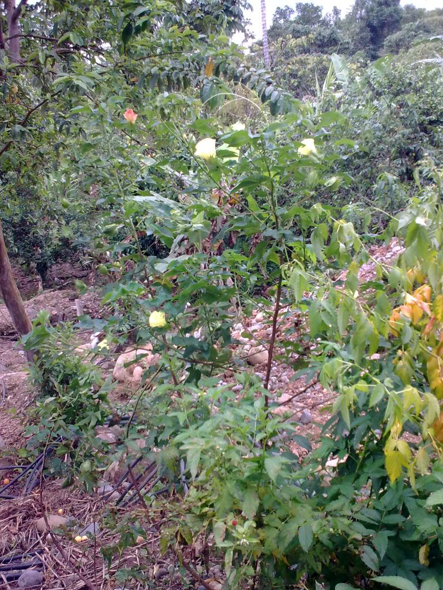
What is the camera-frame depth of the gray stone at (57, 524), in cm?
215.6
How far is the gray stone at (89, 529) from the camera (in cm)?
204.0
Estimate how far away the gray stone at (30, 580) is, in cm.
177.3
